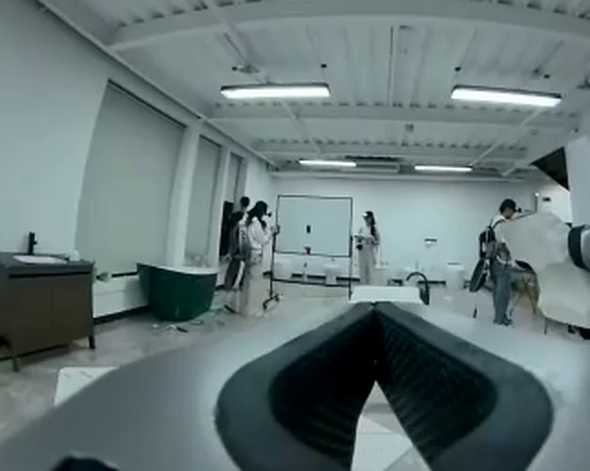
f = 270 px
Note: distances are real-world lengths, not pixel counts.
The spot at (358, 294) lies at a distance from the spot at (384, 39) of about 2.68 meters.
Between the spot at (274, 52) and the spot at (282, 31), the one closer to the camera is the spot at (282, 31).
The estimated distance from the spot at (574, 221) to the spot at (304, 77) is 4.59 meters.
